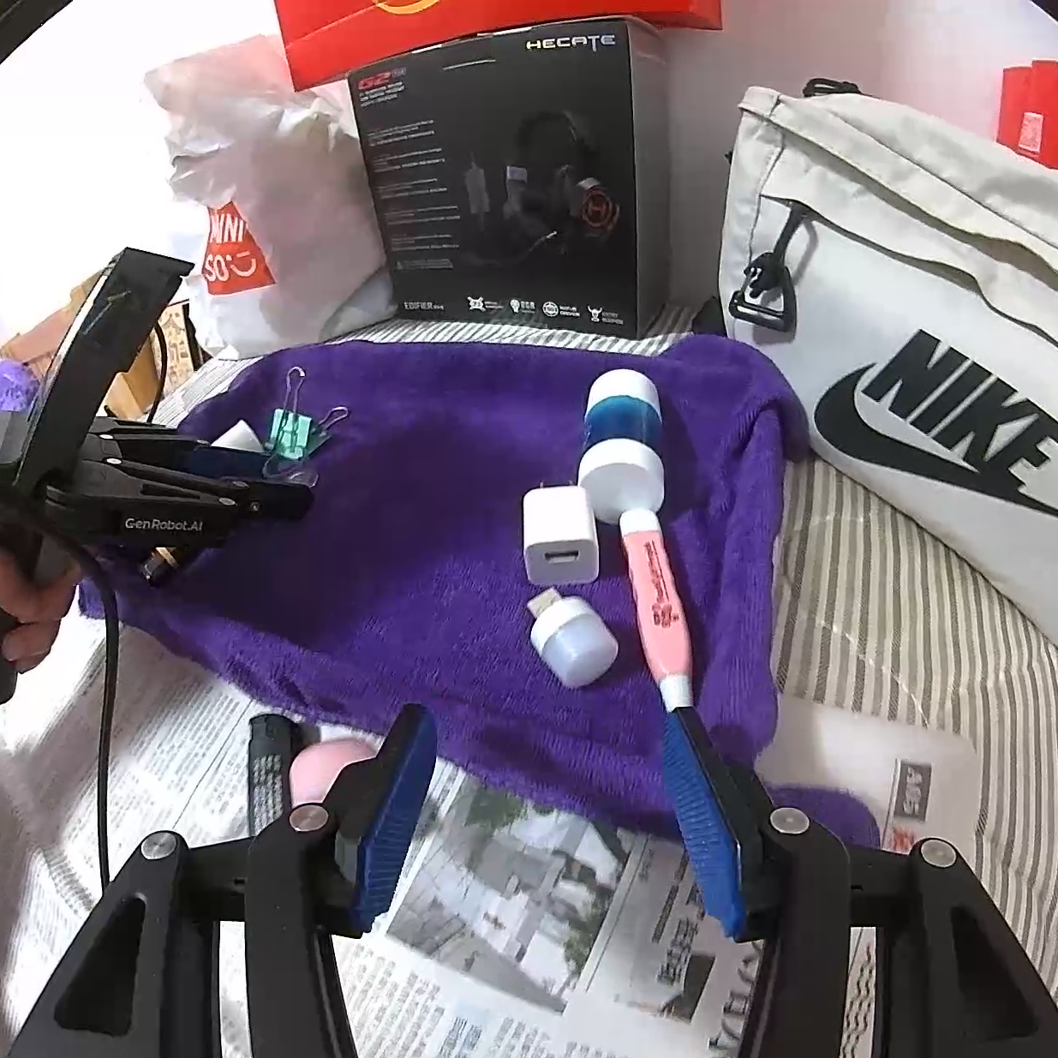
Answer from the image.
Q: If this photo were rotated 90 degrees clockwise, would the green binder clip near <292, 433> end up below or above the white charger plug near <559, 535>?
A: above
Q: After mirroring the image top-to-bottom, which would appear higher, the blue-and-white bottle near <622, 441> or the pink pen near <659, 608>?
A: the pink pen
